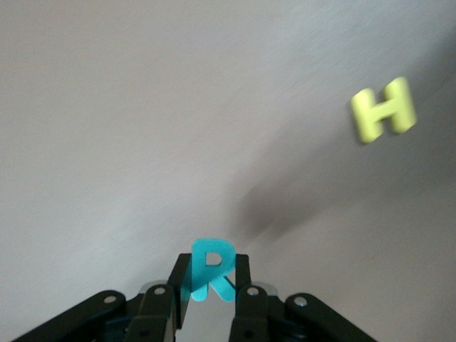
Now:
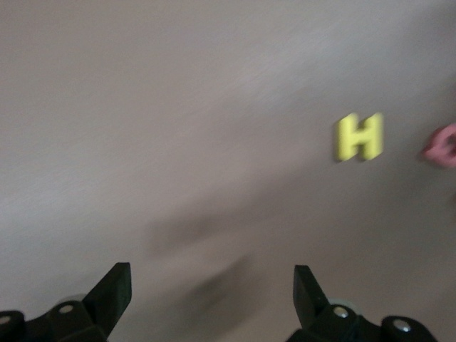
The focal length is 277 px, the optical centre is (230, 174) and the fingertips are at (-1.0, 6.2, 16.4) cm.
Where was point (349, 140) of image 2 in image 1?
[370, 117]
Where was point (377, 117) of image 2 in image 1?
[398, 83]
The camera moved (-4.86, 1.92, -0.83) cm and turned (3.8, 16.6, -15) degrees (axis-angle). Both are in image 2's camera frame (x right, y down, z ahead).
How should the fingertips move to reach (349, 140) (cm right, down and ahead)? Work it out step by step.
Match in image 1: (370, 117)
Lens distortion: small
With the camera's turn undone = (370, 117) rotated by (-3.8, -16.6, 15) degrees = (286, 165)
Shift in x = 286 - 349 = -63 px
Pixels from centre = 286 - 230 = 56 px
Depth = (focal length * move right - pixels from centre * move ahead) / shift = (277 * (-4.86) - 56 * (-0.83)) / (-63) = (-1346.22 - (-46.48)) / (-63) = -1299.74 / (-63) = 20.6 cm
Right of the camera = (x - centre x) * depth / focal length = (349 - 230) * 20.6 / 277 = 8.8 cm
Down from the camera = (y - centre y) * depth / focal length = (140 - 174) * 20.6 / 277 = -2.5 cm
From the fingertips = (right, down, depth) - fingertips = (8.8, -2.5, 20.6) - (-1.0, 6.2, 16.4) = (9.8, -8.7, 4.2) cm
Would closing now pinch that exact spot? no
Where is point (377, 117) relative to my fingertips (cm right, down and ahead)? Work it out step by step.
Match in image 1: (398, 83)
Lens distortion: small
With the camera's turn undone = (398, 83) rotated by (-3.8, -16.6, 15) degrees = (314, 143)
Shift in x = 314 - 377 = -63 px
Pixels from centre = 314 - 230 = 84 px
Depth = (focal length * move right - pixels from centre * move ahead) / shift = (277 * (-4.86) - 84 * (-0.83)) / (-63) = (-1346.22 - (-69.72)) / (-63) = -1276.5 / (-63) = 20.3 cm
Right of the camera = (x - centre x) * depth / focal length = (377 - 230) * 20.3 / 277 = 10.8 cm
Down from the camera = (y - centre y) * depth / focal length = (117 - 174) * 20.3 / 277 = -4.2 cm
From the fingertips = (right, down, depth) - fingertips = (10.8, -4.2, 20.3) - (-1.0, 6.2, 16.4) = (11.8, -10.4, 3.9) cm
Would closing now pinch that exact spot? no
